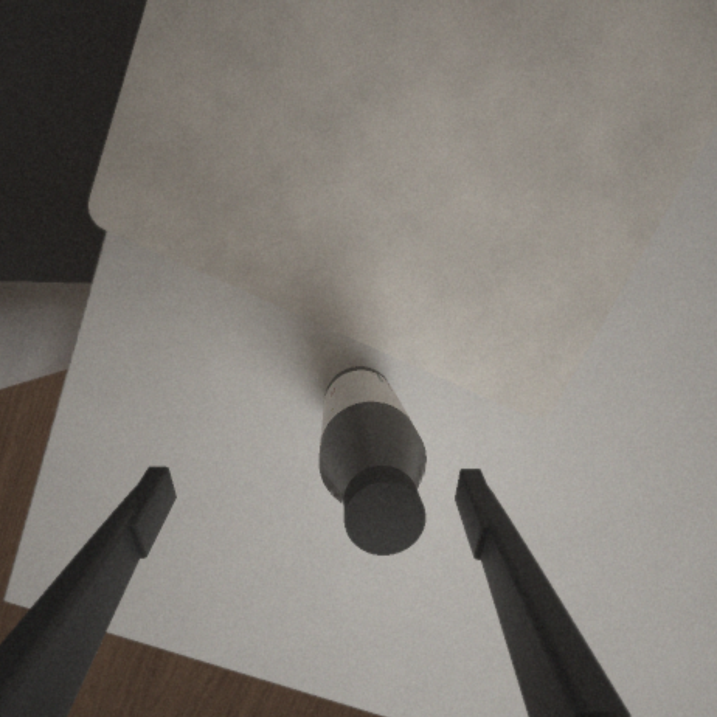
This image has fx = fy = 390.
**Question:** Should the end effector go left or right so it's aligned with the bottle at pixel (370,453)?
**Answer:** Right, I think.

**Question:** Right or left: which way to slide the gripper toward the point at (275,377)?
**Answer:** Easy: left.

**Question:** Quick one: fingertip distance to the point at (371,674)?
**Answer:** Estimated at 30.8 cm.

